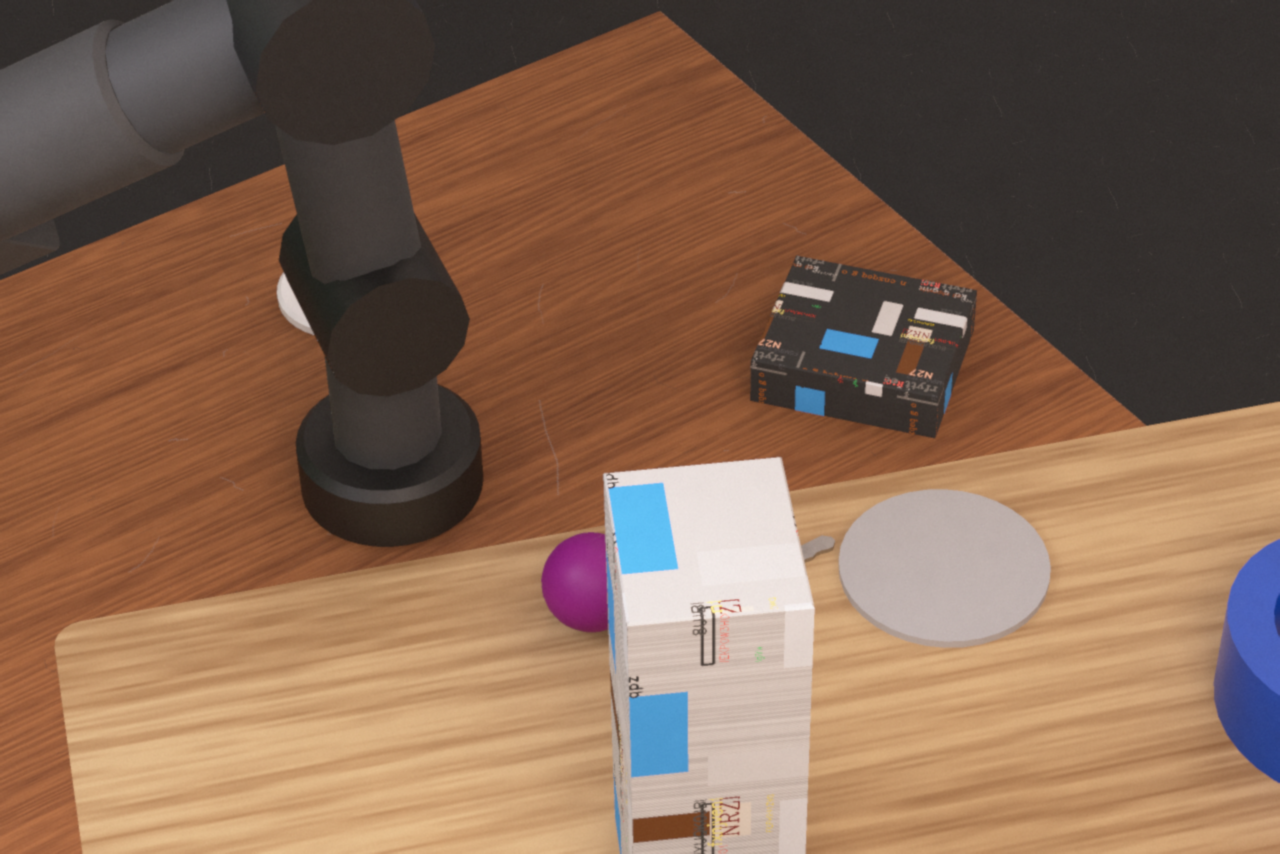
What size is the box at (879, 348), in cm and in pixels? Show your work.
Real size ≈ 9.1 cm
Endpoints: (766, 325), (960, 365)
Size in the image = sqrt((960 - 766)^2 + (365 - 325)^2) = 198 px
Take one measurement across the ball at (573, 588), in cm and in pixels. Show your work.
Real size ≈ 3.9 cm
Endpoints: (572, 536), (575, 629)
Size in the image = sqrt((575 - 572)^2 + (629 - 536)^2) = 93 px
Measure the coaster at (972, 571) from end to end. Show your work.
Real size ≈ 9.2 cm
Endpoints: (839, 558), (1049, 579)
Size in the image = sqrt((1049 - 839)^2 + (579 - 558)^2) = 211 px
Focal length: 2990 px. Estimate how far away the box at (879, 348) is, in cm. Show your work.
Depth = focal length * real size / size in the image = 2990 * 9.1 / 198 = 137.4 cm
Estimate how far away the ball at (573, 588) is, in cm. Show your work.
Depth = focal length * real size / size in the image = 2990 * 3.9 / 93 = 125.4 cm
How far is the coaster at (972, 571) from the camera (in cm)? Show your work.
Depth = focal length * real size / size in the image = 2990 * 9.2 / 211 = 130.4 cm
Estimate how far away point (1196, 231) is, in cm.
285.1
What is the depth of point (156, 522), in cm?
133.8
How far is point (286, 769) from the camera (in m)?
1.232
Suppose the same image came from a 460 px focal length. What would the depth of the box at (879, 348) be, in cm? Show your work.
Depth = focal length * real size / size in the image = 460 * 9.1 / 198 = 21.1 cm
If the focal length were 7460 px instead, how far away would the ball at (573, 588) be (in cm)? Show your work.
Depth = focal length * real size / size in the image = 7460 * 3.9 / 93 = 312.8 cm
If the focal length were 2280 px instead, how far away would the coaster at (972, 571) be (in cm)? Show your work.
Depth = focal length * real size / size in the image = 2280 * 9.2 / 211 = 99.4 cm
